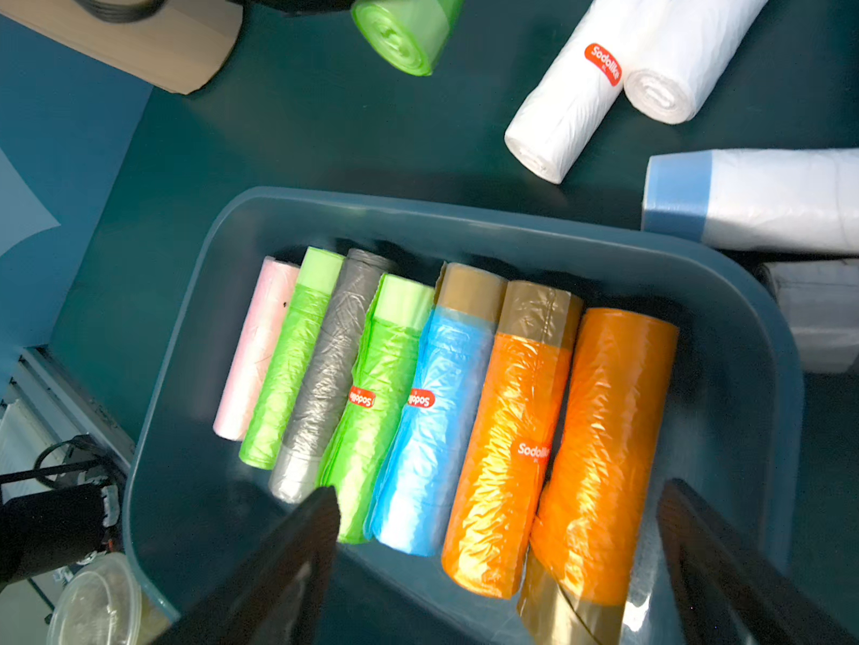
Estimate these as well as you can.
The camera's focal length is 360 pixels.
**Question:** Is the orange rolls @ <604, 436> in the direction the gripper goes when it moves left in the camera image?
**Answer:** no

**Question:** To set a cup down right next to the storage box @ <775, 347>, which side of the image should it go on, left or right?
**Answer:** right

